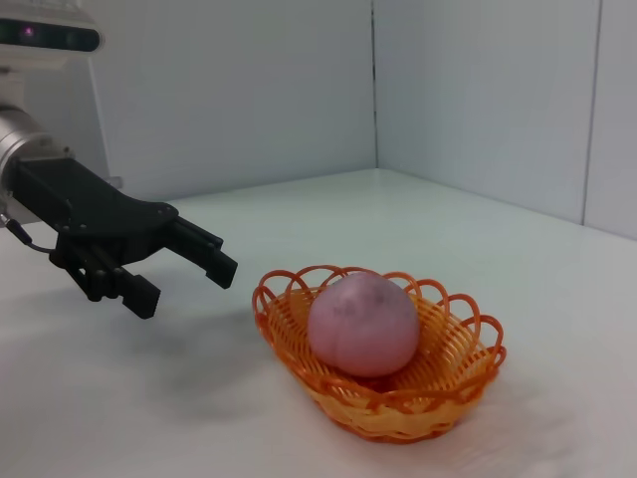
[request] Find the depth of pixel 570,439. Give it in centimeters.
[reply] 29.4 cm from the camera.
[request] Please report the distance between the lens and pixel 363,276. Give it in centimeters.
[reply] Around 34.5 cm.
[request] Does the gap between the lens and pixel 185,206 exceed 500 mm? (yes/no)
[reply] Yes
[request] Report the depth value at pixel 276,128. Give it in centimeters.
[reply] Estimated at 87.5 cm.
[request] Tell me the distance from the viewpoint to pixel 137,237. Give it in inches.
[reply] Roughly 14.3 in.
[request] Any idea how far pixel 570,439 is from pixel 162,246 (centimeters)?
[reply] Best guess: 26.2 cm.
